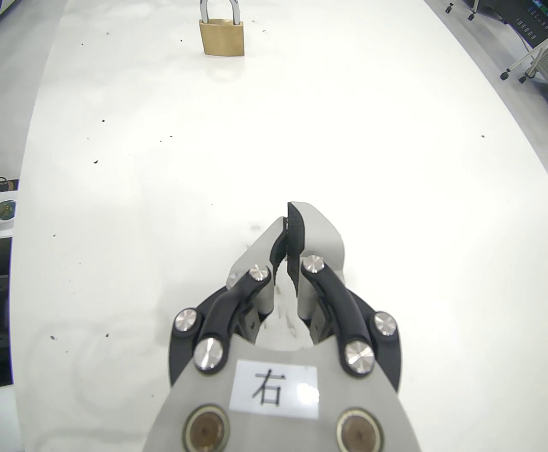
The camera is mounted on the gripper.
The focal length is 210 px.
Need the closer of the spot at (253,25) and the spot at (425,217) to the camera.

That would be the spot at (425,217).

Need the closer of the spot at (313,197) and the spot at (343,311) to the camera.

That would be the spot at (343,311).

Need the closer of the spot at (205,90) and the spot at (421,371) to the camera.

That would be the spot at (421,371).

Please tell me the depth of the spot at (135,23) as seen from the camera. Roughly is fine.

Its depth is about 24cm.

